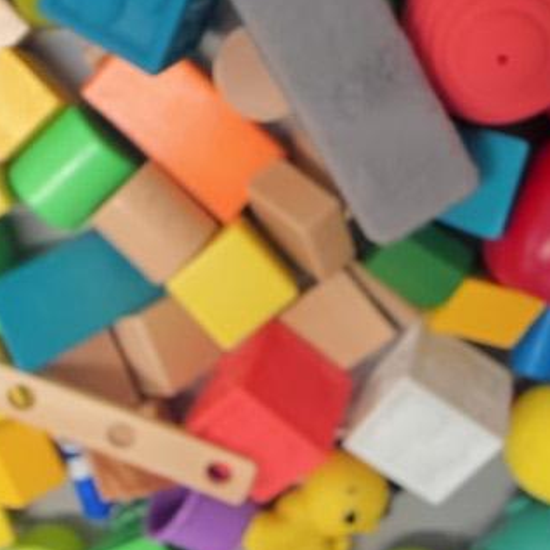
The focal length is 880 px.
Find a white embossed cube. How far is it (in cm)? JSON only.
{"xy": [427, 413], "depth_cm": 40.7}
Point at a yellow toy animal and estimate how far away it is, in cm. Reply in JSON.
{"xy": [316, 517], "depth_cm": 45.3}
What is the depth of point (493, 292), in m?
0.415
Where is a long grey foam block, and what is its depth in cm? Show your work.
Position in the image: (351, 70)
Opposite edges: (294, 107), (408, 45)
Apparent span = sqrt((408 - 294)^2 + (107 - 45)^2) = 130 px
Real span: about 5.1 cm
Depth = focal length * real span / apparent span = 880 * 5.1 / 130 = 34.5 cm
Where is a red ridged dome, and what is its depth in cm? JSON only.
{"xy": [504, 19], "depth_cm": 34.0}
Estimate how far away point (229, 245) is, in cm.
40.2
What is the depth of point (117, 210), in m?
0.399
